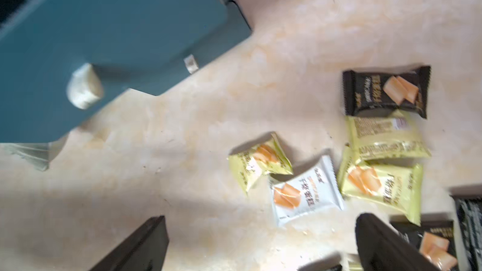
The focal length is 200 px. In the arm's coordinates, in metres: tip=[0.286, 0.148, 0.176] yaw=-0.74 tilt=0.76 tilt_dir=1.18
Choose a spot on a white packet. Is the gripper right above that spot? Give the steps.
White packet: at (308, 193)
Spot straight below the gripper: (299, 196)
Gap right in the picture ≈ 0.009 m
Gap up in the picture ≈ 0.003 m
Picture right, in the arm's axes = (cos(yaw), sin(yaw)) = (cos(-0.74), sin(-0.74)) = (0.738, -0.674)
Picture up, in the arm's axes = (-sin(yaw), cos(yaw)) = (0.674, 0.738)
Move = gap right × picture right + gap up × picture up = 0.009 × (0.738, -0.674) + 0.003 × (0.674, 0.738) = (0.009, -0.004) m
Goal = tip + move = (0.286, 0.148) + (0.009, -0.004) = (0.295, 0.144) m
Distance to move = √(0.009² + (-0.004)²) = 0.010 m
Lined up (within 0.02 m)? 0.010 < 0.02, so yes
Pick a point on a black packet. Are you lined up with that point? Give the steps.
Black packet: at (371, 90)
Spot straight below the gripper: (299, 196)
Gap right in the picture ≈ 0.084 m
Gap up in the picture ≈ 0.109 m
Picture right, in the arm's axes = (cos(yaw), sin(yaw)) = (cos(-0.74), sin(-0.74)) = (0.738, -0.674)
Picture up, in the arm's axes = (-sin(yaw), cos(yaw)) = (0.674, 0.738)
Move = gap right × picture right + gap up × picture up = 0.084 × (0.738, -0.674) + 0.109 × (0.674, 0.738) = (0.135, 0.024) m
Goal = tip + move = (0.286, 0.148) + (0.135, 0.024) = (0.421, 0.172) m
Distance to move = √(0.135² + 0.024²) = 0.137 m
Lined up (within 0.02 m)? 0.137 ≥ 0.02, so no
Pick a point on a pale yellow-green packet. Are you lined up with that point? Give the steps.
Pale yellow-green packet: at (387, 184)
Spot straight below the gripper: (299, 196)
Gap right in the picture ≈ 0.091 m
Gap up in the picture ≈ 0.014 m
Picture right, in the arm's axes = (cos(yaw), sin(yaw)) = (cos(-0.74), sin(-0.74)) = (0.738, -0.674)
Picture up, in the arm's axes = (-sin(yaw), cos(yaw)) = (0.674, 0.738)
Move = gap right × picture right + gap up × picture up = 0.091 × (0.738, -0.674) + 0.014 × (0.674, 0.738) = (0.077, -0.051) m
Goal = tip + move = (0.286, 0.148) + (0.077, -0.051) = (0.363, 0.097) m
Distance to move = √(0.077² + (-0.051)²) = 0.092 m
Lined up (within 0.02 m)? 0.092 ≥ 0.02, so no
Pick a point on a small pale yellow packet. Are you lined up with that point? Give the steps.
Small pale yellow packet: at (383, 138)
Spot straight below the gripper: (299, 196)
Gap right in the picture ≈ 0.088 m
Gap up in the picture ≈ 0.058 m
Picture right, in the arm's axes = (cos(yaw), sin(yaw)) = (cos(-0.74), sin(-0.74)) = (0.738, -0.674)
Picture up, in the arm's axes = (-sin(yaw), cos(yaw)) = (0.674, 0.738)
Move = gap right × picture right + gap up × picture up = 0.088 × (0.738, -0.674) + 0.058 × (0.674, 0.738) = (0.104, -0.017) m
Goal = tip + move = (0.286, 0.148) + (0.104, -0.017) = (0.390, 0.131) m
Distance to move = √(0.104² + (-0.017)²) = 0.105 m
Lined up (within 0.02 m)? 0.105 ≥ 0.02, so no
